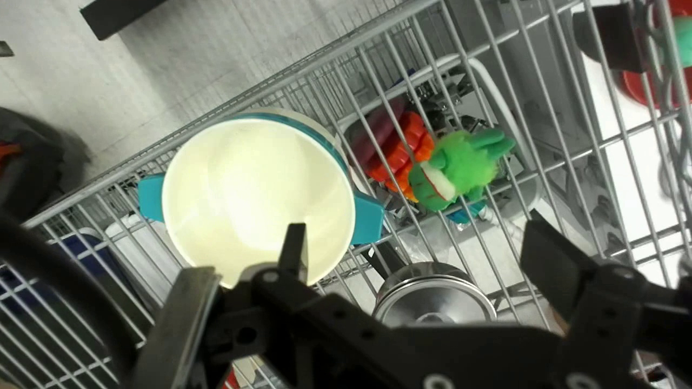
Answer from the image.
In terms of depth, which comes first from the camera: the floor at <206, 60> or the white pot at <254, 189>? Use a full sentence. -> Measured from the camera, the closer of the floor at <206, 60> and the white pot at <254, 189> is the white pot.
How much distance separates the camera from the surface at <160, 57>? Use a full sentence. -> The z-distance from the camera to the surface at <160, 57> is 1006 millimeters.
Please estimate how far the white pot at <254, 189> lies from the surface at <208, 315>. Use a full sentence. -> Measured in 3D, the distance from the white pot at <254, 189> to the surface at <208, 315> is 212 millimeters.
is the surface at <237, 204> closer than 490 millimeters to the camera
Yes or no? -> Yes.
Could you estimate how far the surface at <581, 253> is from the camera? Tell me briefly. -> The depth of the surface at <581, 253> is 130 millimeters.
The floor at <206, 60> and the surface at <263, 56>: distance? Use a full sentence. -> Between the floor at <206, 60> and the surface at <263, 56>, the distance is 146 millimeters.
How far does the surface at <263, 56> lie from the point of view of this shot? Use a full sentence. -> The camera's distance to the surface at <263, 56> comes out to 992 millimeters.
